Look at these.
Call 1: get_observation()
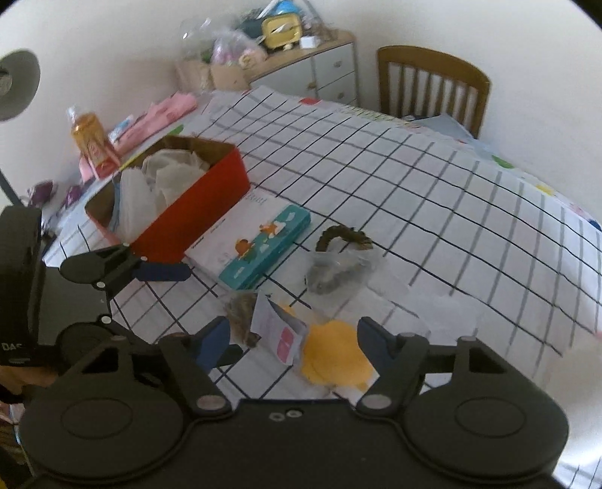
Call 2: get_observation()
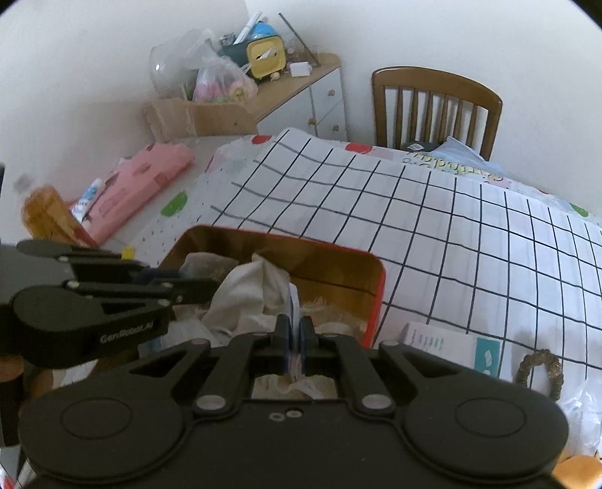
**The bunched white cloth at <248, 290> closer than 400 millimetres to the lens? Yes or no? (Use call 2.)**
Yes

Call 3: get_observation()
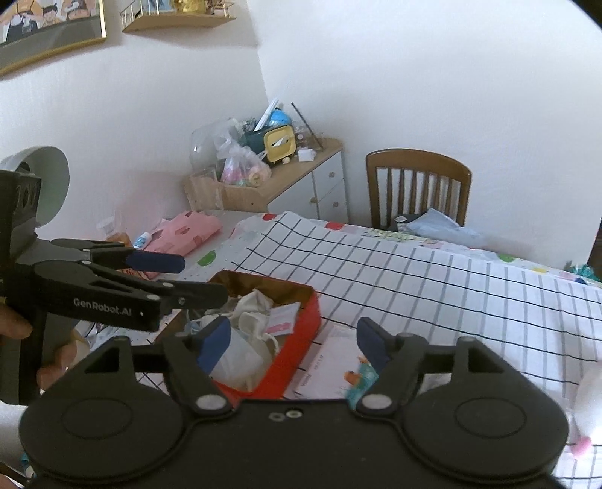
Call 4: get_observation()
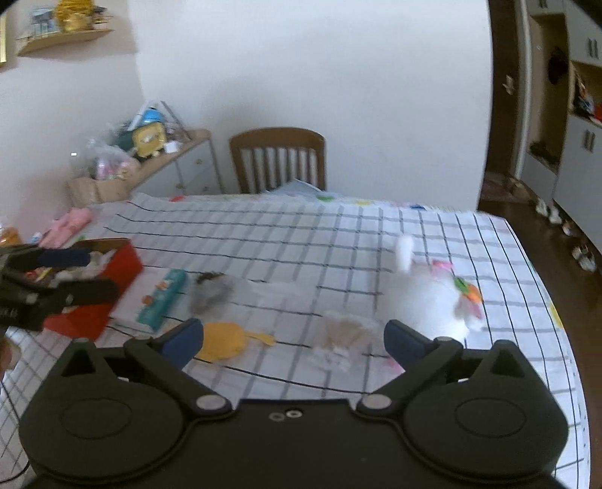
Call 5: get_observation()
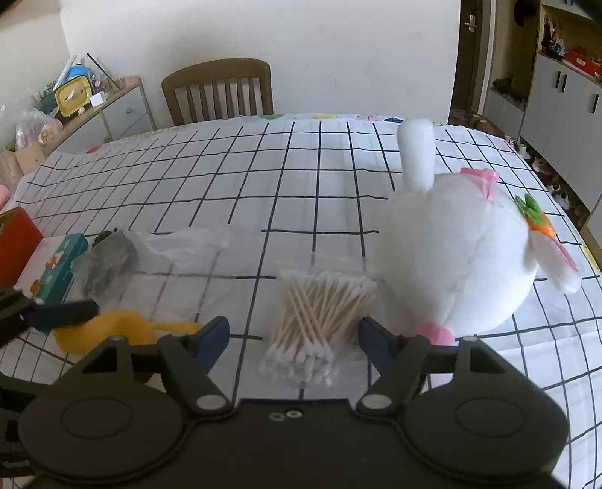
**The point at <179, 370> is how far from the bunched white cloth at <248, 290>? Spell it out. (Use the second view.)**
One hundred thirty-two millimetres

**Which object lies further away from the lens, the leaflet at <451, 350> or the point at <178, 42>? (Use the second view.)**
The point at <178, 42>

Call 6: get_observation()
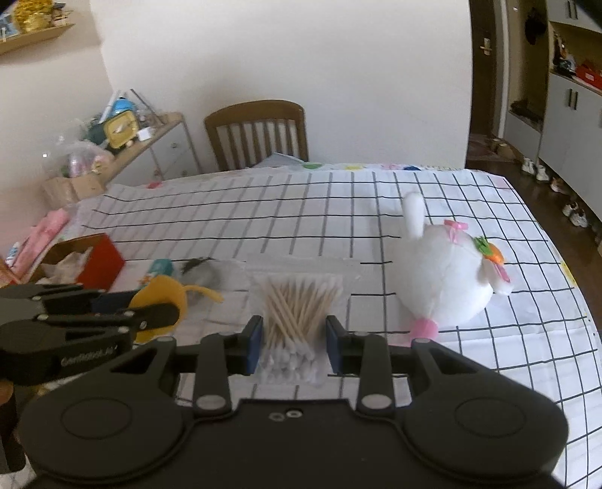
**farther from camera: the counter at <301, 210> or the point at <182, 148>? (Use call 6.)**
The point at <182, 148>

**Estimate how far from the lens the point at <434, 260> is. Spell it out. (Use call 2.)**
Two hundred fifty-eight millimetres

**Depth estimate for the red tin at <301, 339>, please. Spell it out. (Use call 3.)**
Three hundred fifty millimetres

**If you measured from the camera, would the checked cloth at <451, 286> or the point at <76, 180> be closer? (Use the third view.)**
The checked cloth at <451, 286>

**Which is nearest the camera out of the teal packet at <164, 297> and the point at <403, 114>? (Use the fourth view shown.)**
The teal packet at <164, 297>

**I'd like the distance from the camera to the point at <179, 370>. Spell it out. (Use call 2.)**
Sixty-eight millimetres

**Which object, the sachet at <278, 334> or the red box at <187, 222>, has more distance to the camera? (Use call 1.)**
The red box

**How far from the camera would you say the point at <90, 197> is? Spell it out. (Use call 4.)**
Seven hundred forty-nine millimetres

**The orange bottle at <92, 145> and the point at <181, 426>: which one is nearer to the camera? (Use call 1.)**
The point at <181, 426>

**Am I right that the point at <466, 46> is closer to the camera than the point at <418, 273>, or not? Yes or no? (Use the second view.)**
No

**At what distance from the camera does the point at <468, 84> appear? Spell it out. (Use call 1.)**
Six hundred thirty-one millimetres

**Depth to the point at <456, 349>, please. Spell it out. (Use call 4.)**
Seventy-seven millimetres

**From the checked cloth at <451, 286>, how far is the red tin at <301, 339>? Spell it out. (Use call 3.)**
Two hundred seventy millimetres

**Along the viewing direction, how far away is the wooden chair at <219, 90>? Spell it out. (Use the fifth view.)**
Eight hundred ninety-eight millimetres

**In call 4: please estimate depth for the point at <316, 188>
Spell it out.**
One thousand one hundred four millimetres

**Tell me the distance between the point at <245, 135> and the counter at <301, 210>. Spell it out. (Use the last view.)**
Eight hundred forty-nine millimetres

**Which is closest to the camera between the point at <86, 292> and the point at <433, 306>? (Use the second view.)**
The point at <86, 292>

